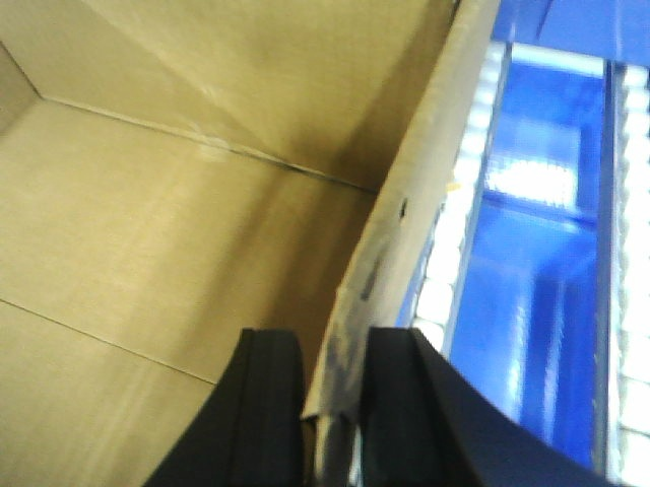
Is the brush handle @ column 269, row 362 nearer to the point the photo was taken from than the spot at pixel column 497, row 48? Not found.
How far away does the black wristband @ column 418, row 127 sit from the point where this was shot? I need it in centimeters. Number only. Not visible.
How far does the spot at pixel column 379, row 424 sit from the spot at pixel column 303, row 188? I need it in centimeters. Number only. 26.7
